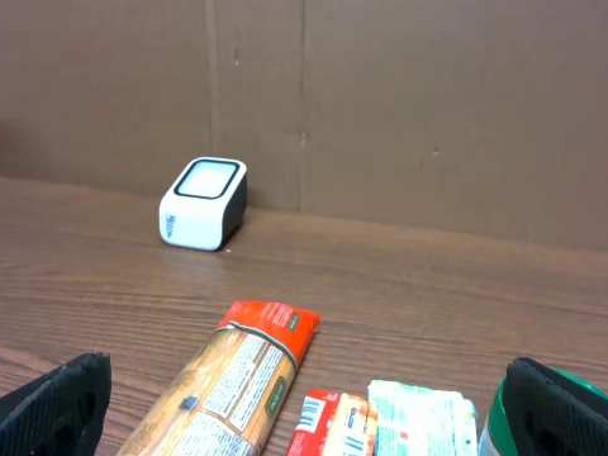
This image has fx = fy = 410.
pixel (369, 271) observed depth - 0.50 meters
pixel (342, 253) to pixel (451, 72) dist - 0.27 meters
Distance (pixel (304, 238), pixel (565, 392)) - 0.50 meters
